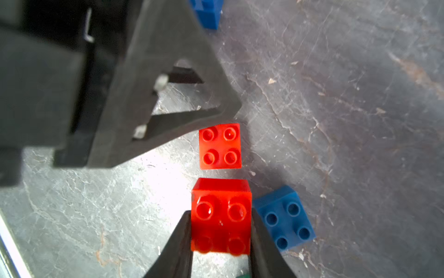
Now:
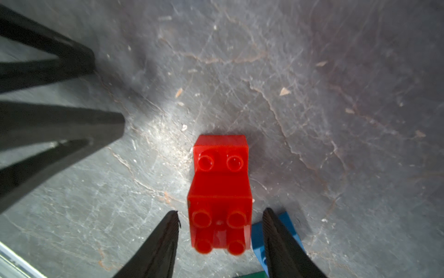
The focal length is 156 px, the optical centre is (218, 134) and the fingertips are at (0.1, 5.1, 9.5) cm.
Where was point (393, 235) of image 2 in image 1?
[395, 215]
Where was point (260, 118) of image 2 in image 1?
[255, 100]
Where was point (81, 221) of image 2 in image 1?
[94, 198]
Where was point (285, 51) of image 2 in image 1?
[268, 55]
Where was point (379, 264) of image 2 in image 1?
[394, 256]
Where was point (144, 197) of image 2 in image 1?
[158, 171]
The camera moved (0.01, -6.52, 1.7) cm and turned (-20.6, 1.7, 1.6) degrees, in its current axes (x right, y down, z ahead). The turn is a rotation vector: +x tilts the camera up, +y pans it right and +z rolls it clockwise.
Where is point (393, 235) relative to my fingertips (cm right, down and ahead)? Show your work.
Match in image 1: (395, 215)
Lens distortion: small
Without the rotation = (395, 215) rotated by (20.6, -1.7, -1.6) degrees = (369, 147)
Parallax in y = 147 - 235 = -88 px
Pixels from centre = 147 - 134 = 13 px
Depth = (focal length * move down - pixels from centre * move ahead) / parallax = (156 * (-6.52) - 13 * 1.7) / (-88) = (-1017.12 - 22.1) / (-88) = -1039.22 / (-88) = 11.8 cm
Right of the camera ≈ 13.3 cm
Down from the camera ≈ 7.2 cm
Offset = (right, down, depth) - fingertips = (13.3, 7.2, 11.8) - (0.1, 5.1, 9.5) = (13.2, 2.1, 2.3) cm
Is that point where the fingertips would close? no
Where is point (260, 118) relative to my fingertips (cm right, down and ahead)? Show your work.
Match in image 1: (255, 100)
Lens distortion: small
Without the rotation = (255, 100) rotated by (20.6, -1.7, -1.6) degrees = (254, 32)
Parallax in y = 32 - 118 = -86 px
Pixels from centre = 32 - 134 = -102 px
Depth = (focal length * move down - pixels from centre * move ahead) / parallax = (156 * (-6.52) - (-102) * 1.7) / (-86) = (-1017.12 - (-173.4)) / (-86) = -843.72 / (-86) = 9.8 cm
Right of the camera = (x - centre x) * depth / focal length = (260 - 218) * 9.8 / 156 = 2.6 cm
Down from the camera = (y - centre y) * depth / focal length = (118 - 134) * 9.8 / 156 = -1.0 cm
Offset = (right, down, depth) - fingertips = (2.6, -1.0, 9.8) - (0.1, 5.1, 9.5) = (2.5, -6.1, 0.3) cm
Is that point where the fingertips would close? no
